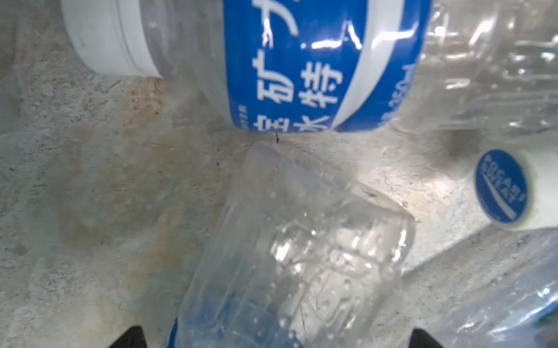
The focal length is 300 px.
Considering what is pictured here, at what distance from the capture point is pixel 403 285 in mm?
150

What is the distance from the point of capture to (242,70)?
0.222ft

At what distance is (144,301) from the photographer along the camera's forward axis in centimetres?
14.4

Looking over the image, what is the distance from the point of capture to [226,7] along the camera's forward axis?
2.46 inches

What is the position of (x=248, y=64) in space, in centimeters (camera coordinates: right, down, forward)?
(-0.7, -2.3, 6.7)

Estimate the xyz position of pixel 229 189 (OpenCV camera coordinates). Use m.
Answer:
(-0.022, 0.007, 0.135)

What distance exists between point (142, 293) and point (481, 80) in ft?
0.502

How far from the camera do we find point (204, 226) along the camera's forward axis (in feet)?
0.452

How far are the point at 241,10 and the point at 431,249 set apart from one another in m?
0.134

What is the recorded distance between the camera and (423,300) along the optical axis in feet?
0.499

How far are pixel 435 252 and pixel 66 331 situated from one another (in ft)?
0.595

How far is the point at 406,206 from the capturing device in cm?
14.1

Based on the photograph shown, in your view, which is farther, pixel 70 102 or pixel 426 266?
pixel 426 266

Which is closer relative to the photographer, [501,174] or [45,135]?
[501,174]

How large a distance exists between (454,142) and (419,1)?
0.091 meters

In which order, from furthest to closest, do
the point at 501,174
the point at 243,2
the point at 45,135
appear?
the point at 45,135
the point at 501,174
the point at 243,2

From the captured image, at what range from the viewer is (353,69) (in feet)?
0.220

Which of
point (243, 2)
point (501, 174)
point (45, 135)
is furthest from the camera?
point (45, 135)

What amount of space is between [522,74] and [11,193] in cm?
18.7

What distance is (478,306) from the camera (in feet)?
0.506

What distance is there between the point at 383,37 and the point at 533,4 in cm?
3.6

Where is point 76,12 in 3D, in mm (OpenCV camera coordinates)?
(-52, -39, 76)

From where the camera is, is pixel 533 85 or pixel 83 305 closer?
pixel 533 85
